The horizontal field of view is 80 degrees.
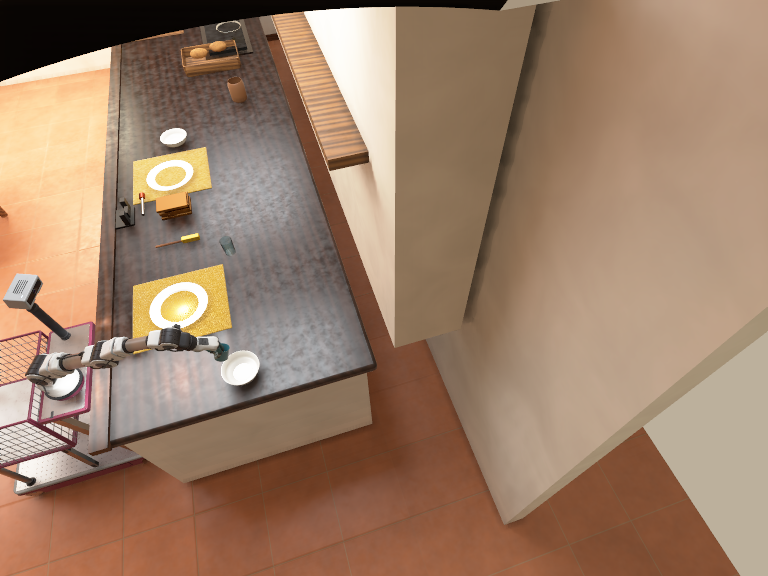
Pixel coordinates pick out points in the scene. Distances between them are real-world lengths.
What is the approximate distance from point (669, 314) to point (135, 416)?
2143 millimetres

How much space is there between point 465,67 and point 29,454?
2.81 meters

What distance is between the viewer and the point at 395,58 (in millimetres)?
1088

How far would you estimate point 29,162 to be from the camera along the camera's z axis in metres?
4.60

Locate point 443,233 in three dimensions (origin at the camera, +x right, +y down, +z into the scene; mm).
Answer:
(215, -197, 1665)

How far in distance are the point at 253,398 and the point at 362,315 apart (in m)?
1.45

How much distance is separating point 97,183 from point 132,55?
123.1 centimetres

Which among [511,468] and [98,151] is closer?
[511,468]

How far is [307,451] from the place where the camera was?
2.91m

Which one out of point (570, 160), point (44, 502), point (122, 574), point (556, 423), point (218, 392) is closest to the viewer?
point (570, 160)

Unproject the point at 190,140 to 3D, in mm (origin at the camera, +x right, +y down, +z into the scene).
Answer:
(-1378, -1050, 3282)

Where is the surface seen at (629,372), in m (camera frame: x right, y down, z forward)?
(0.633, 0.218, 1.188)

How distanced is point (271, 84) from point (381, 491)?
3119 millimetres

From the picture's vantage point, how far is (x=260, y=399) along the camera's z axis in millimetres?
2152

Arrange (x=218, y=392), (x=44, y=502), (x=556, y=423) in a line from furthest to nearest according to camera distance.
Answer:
1. (x=44, y=502)
2. (x=218, y=392)
3. (x=556, y=423)

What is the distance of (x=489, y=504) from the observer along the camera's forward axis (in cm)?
271.3

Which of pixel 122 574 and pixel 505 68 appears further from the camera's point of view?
pixel 122 574

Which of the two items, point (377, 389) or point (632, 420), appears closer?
point (632, 420)

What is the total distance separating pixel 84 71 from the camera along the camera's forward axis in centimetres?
556.3

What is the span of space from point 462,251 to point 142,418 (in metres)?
1.62

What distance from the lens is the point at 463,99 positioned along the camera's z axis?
1236 mm

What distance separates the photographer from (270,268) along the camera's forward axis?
2.60 m

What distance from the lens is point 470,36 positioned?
1.10 meters
